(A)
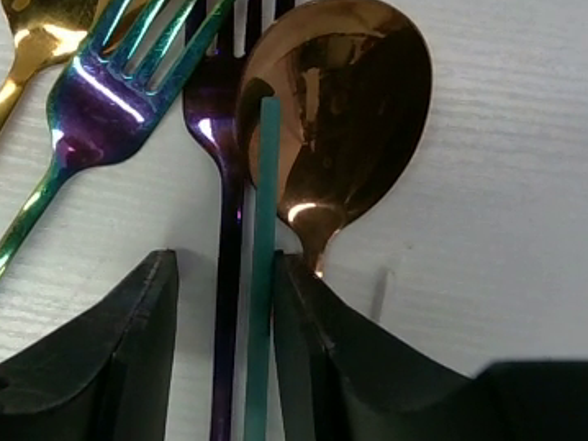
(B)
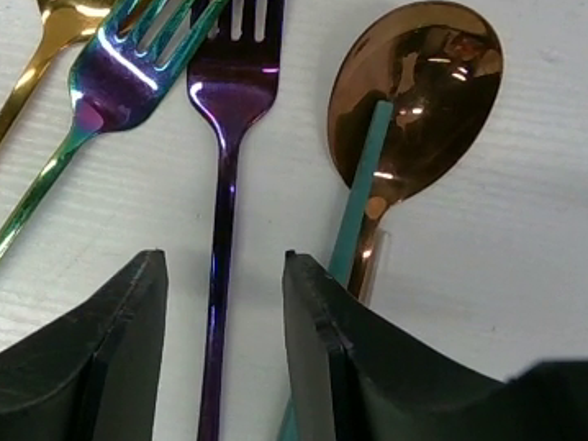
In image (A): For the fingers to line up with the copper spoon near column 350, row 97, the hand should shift 2.6cm right.
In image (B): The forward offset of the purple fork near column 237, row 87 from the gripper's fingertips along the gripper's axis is 4.3cm.
